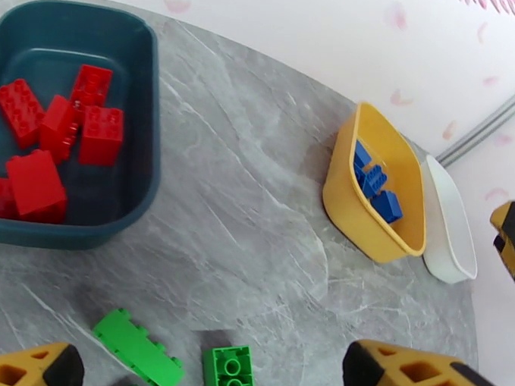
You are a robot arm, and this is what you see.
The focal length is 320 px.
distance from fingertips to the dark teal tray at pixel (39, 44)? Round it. My estimate: 34 centimeters.
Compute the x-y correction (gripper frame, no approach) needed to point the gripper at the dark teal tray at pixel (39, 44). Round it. Move 19 centimeters left and 12 centimeters up.
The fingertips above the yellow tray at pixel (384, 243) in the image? No.
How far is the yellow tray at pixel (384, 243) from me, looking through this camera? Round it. I'd say 33 centimeters.
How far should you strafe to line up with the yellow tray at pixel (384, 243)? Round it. About 20 centimeters right.
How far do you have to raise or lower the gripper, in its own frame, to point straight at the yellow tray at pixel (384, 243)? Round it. It's 11 centimeters down.
